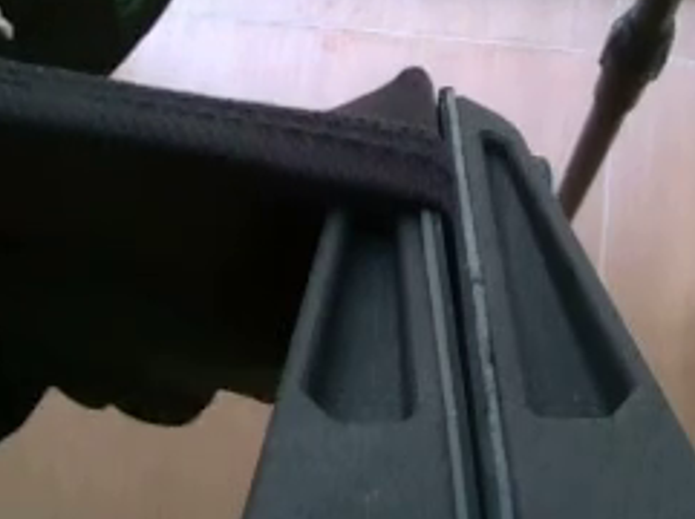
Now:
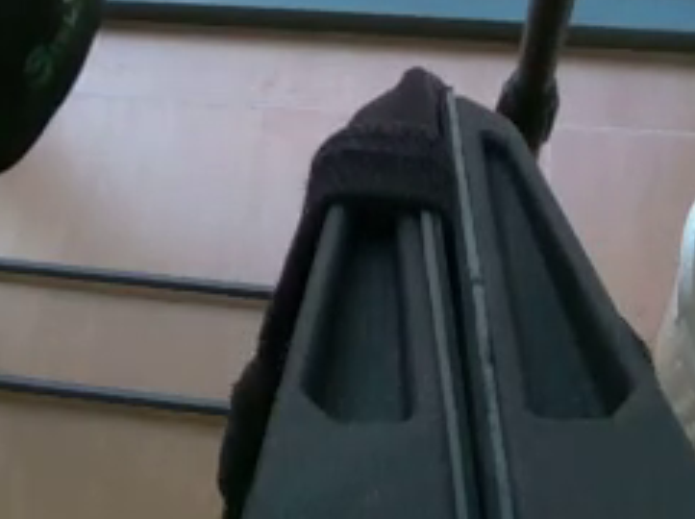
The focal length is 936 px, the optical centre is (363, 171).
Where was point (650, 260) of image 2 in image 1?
out of view
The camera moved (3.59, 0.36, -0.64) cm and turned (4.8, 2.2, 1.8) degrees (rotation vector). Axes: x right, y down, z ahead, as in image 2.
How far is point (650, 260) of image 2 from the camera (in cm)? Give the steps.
In image 1: out of view, so can't triangulate
Depth by eye: about 132.2 cm
